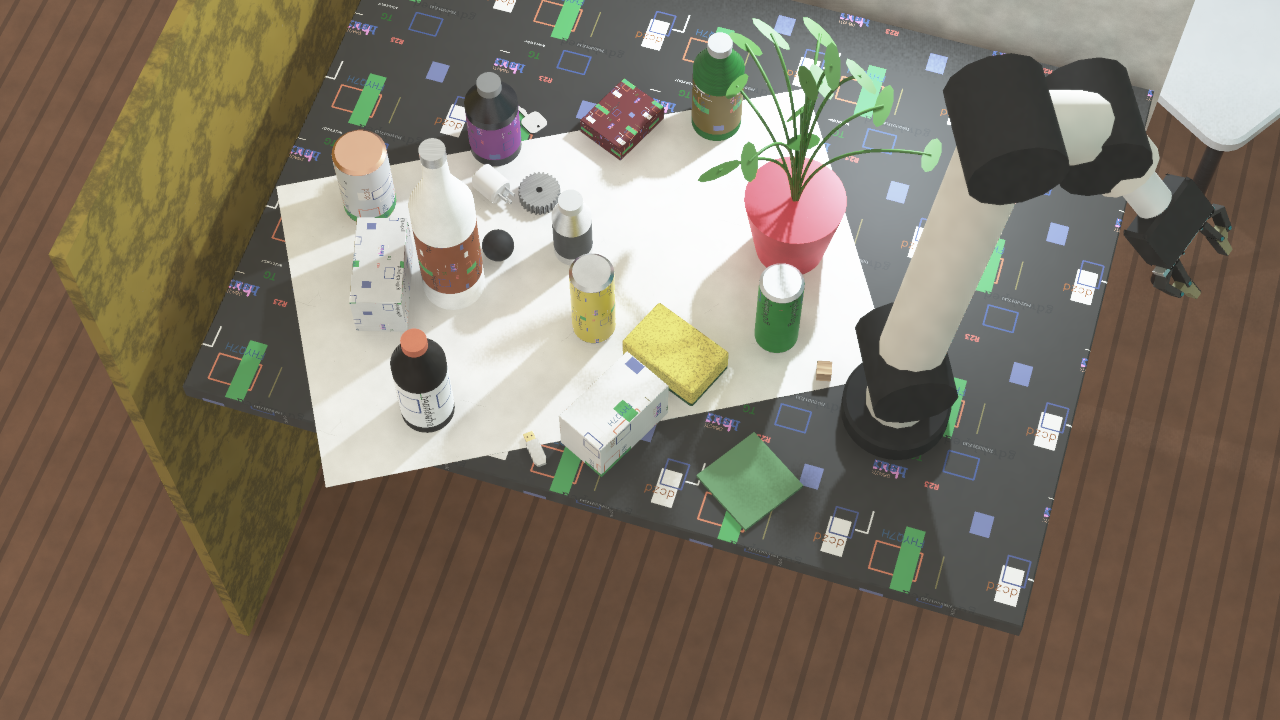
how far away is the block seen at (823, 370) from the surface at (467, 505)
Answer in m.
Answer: My estimate is 1.09 m.
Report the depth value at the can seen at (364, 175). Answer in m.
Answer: That's 2.56 m.
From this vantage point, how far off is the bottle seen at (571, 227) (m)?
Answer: Close to 2.56 m.
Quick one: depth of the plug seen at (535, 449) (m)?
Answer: About 2.52 m.
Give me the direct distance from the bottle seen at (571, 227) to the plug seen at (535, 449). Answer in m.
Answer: Around 0.27 m, point to point.
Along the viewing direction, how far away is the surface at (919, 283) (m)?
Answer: Close to 2.23 m.
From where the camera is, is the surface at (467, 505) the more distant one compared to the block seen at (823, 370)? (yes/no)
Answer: yes
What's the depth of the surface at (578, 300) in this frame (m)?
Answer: Somewhere near 2.50 m.
